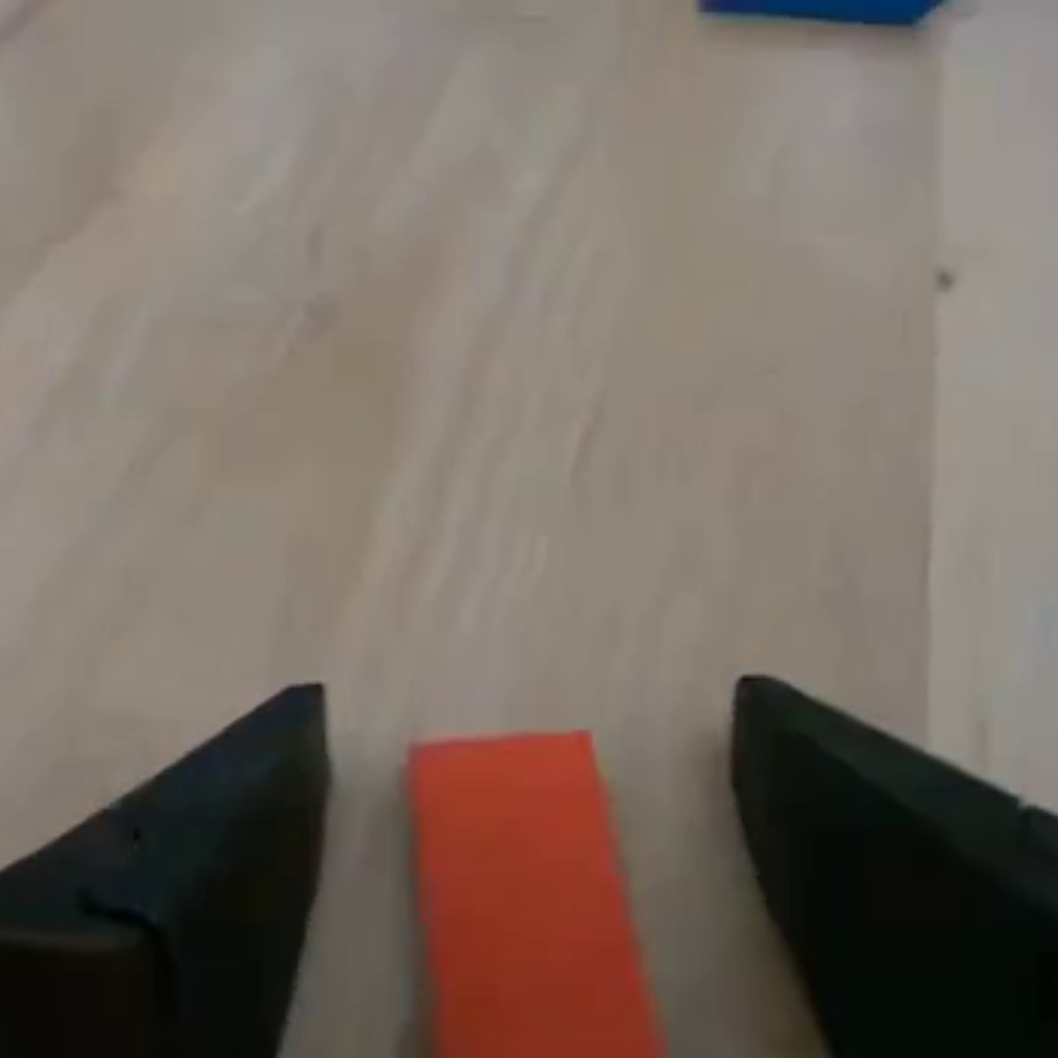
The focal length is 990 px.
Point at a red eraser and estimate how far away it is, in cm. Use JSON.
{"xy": [542, 1023], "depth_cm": 8.4}
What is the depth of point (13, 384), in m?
0.137
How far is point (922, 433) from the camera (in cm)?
12.7
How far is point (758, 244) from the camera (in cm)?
14.8
